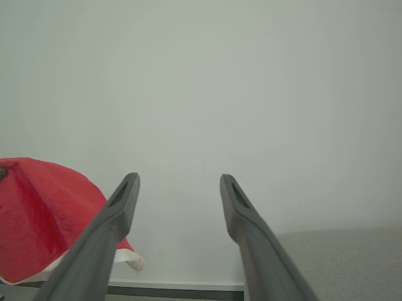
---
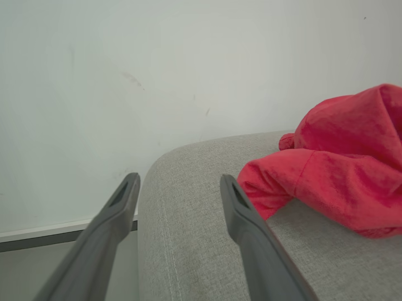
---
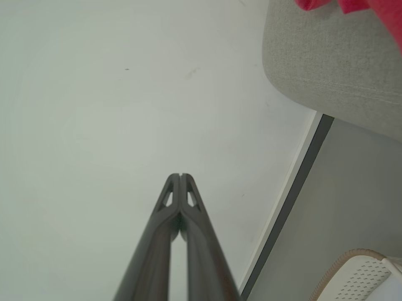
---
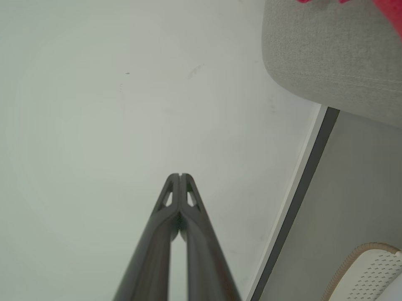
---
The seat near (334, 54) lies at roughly 0.225 metres from the camera.
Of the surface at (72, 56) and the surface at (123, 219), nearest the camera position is the surface at (72, 56).
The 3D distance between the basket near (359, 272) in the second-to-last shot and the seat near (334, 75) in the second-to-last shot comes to 0.364 metres.
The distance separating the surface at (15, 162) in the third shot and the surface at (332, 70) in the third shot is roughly 0.749 metres.
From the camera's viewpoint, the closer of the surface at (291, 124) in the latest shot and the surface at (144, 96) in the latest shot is the surface at (144, 96) in the latest shot.
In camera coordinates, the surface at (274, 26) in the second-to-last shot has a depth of 0.336 metres.
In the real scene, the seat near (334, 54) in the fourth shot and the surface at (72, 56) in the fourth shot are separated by 0.521 metres, point to point.
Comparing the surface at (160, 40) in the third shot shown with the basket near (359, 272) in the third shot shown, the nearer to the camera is the basket near (359, 272) in the third shot shown.
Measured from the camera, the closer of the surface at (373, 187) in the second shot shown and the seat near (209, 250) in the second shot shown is the surface at (373, 187) in the second shot shown.
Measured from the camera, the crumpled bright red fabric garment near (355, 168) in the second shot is 0.143 metres away.
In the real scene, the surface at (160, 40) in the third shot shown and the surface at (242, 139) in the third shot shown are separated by 0.336 metres, point to point.
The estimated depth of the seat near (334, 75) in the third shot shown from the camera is 0.233 metres.
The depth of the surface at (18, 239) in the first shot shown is 0.183 metres.
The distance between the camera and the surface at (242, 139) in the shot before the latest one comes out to 0.612 metres.
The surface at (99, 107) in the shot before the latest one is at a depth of 0.516 metres.
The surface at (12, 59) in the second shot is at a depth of 0.332 metres.
